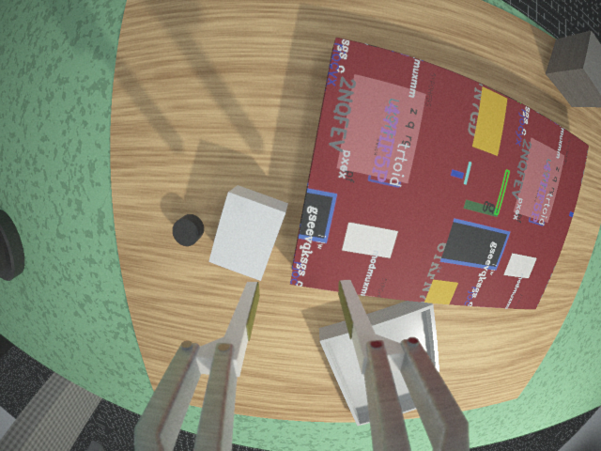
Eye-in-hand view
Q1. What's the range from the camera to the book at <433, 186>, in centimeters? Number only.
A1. 17.1

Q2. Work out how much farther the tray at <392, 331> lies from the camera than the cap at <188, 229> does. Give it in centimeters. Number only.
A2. 3.6

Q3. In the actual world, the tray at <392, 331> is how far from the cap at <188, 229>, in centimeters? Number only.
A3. 19.0

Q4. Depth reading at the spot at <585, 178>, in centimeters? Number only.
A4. 18.4

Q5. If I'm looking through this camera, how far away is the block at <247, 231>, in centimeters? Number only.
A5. 18.1

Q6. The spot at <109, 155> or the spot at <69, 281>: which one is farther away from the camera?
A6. spot at <69, 281>

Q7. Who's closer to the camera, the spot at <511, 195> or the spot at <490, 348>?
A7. spot at <511, 195>

